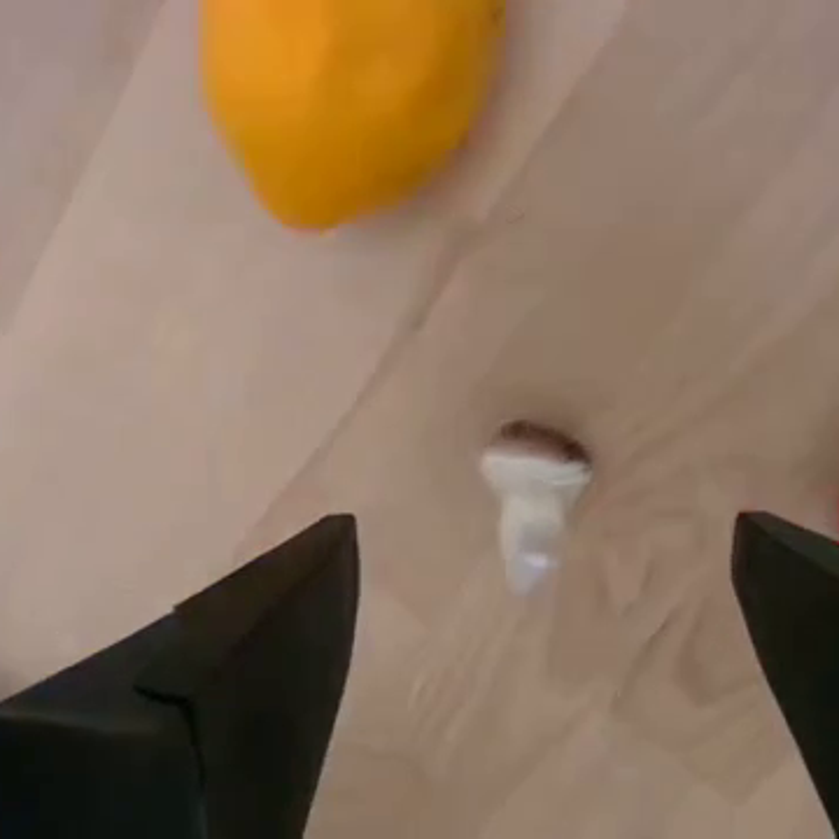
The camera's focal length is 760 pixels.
Query: If a robot correctly reported which side of the orange fruit at [346, 94] the small white mushroom at [534, 504] is on, what did it report, right or left?
Result: right
Query: Once the picture is given a quarter turn to the left, is the orange fruit at [346, 94] positioned lower or higher than the small white mushroom at [534, 504]?
Result: lower
